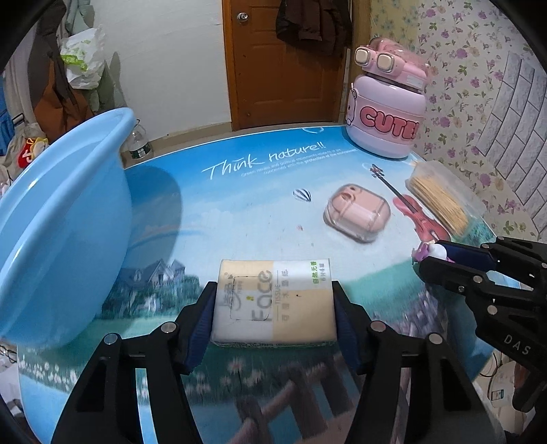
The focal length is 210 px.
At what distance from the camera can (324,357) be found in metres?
0.102

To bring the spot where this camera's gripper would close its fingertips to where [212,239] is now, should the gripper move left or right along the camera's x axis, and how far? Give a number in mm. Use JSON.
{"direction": "left", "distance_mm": 47}

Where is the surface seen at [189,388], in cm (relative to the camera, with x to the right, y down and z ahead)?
(-4.7, 8.9, 8.8)

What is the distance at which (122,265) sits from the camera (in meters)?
0.139

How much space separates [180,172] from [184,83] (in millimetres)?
1360

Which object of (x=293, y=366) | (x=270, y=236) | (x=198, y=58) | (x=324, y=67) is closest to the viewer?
(x=293, y=366)

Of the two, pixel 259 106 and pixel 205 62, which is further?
pixel 259 106

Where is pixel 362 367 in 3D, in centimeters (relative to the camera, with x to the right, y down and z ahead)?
(3.3, 5.0, 6.0)

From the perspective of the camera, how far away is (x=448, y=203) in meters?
0.171

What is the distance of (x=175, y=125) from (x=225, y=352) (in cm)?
162.3

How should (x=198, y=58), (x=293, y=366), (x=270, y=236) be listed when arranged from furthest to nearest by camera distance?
(x=198, y=58) > (x=270, y=236) > (x=293, y=366)

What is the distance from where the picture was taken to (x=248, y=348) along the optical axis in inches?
4.17

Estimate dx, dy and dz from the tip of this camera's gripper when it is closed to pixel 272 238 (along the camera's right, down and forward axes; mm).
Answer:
(0, -30, 27)

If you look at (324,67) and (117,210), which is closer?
(117,210)

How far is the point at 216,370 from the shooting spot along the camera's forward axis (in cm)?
9.7

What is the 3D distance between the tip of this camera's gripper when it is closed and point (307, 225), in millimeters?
59

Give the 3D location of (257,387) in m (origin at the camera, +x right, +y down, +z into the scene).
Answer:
(-0.008, 0.084, 0.091)

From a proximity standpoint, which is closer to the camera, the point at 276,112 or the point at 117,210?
the point at 117,210

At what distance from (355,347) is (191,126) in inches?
65.35

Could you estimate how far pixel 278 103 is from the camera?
4.530ft

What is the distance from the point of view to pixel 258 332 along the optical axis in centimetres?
9.3

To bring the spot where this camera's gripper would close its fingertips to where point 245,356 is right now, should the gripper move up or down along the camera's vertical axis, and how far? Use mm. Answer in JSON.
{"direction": "down", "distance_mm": 36}

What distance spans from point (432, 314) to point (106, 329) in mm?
236

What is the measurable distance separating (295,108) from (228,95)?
1.743 ft

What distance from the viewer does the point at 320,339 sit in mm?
90

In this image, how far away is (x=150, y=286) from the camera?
130 millimetres

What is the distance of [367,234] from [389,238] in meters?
0.034
